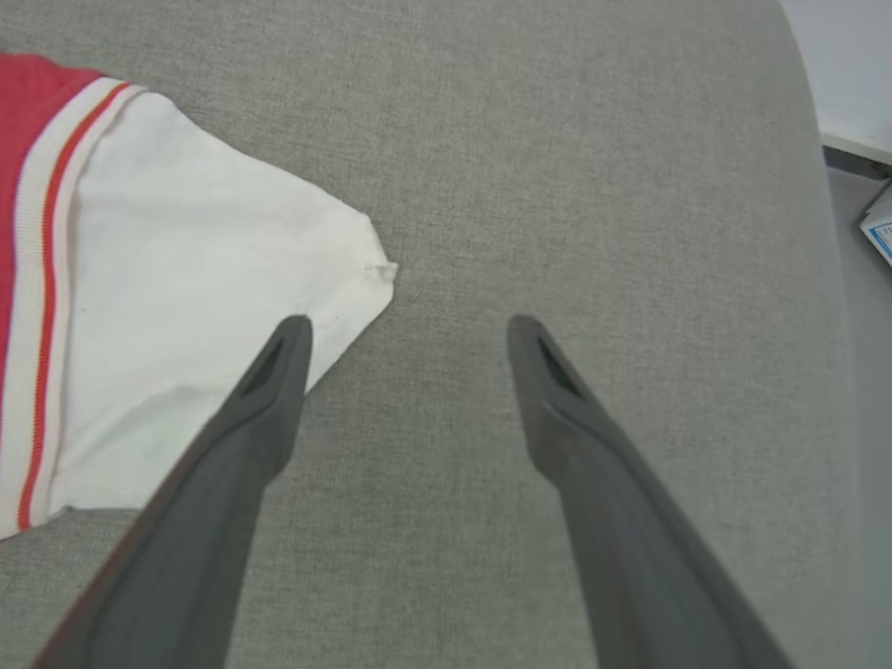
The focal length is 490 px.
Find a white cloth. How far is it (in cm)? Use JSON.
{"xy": [217, 248], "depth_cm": 18.0}
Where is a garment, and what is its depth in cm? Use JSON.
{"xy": [37, 261], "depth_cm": 16.2}
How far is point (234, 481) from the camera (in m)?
0.073
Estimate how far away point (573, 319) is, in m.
0.209
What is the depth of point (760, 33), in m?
0.295
